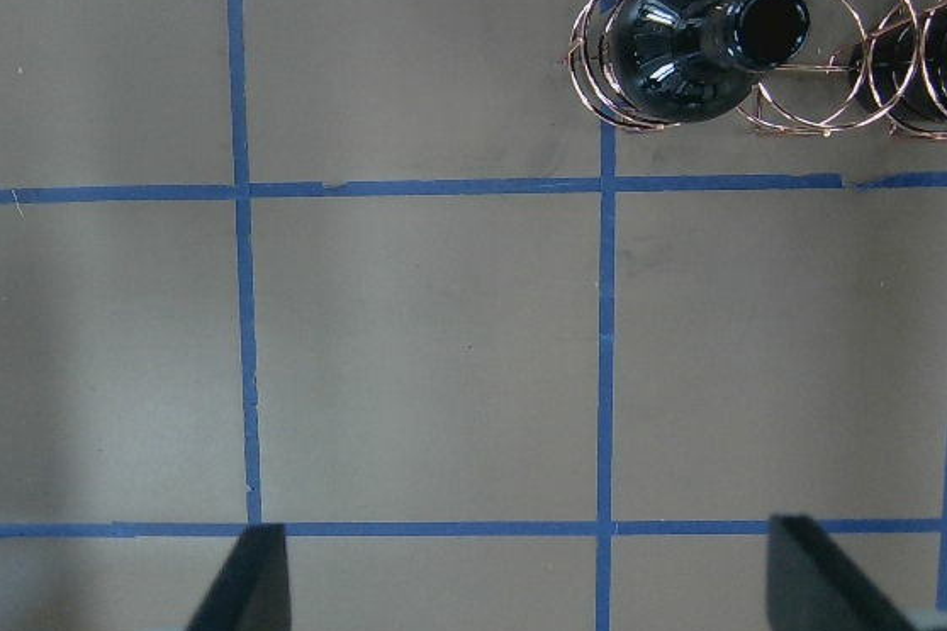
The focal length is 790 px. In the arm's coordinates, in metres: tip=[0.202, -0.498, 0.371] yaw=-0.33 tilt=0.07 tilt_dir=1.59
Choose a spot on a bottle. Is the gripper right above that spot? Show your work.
Bottle: at (691, 44)
Spot straight below the gripper: (496, 305)
Gap right in the picture ~ 0.082 m
Gap up in the picture ~ 0.132 m
Picture right, in the arm's axes = (cos(yaw), sin(yaw)) = (cos(-0.33), sin(-0.33)) = (0.946, -0.324)
Picture up, in the arm's axes = (-sin(yaw), cos(yaw)) = (0.324, 0.946)
Move = gap right * picture right + gap up * picture up = 0.082 * (0.946, -0.324) + 0.132 * (0.324, 0.946) = (0.120, 0.098) m
Goal = tip + move = (0.202, -0.498) + (0.120, 0.098) = (0.322, -0.400) m
Distance to move = sqrt(0.120**2 + 0.098**2) = 0.155 m
Lined up (within 0.02 m)? 0.155 >= 0.02, so no
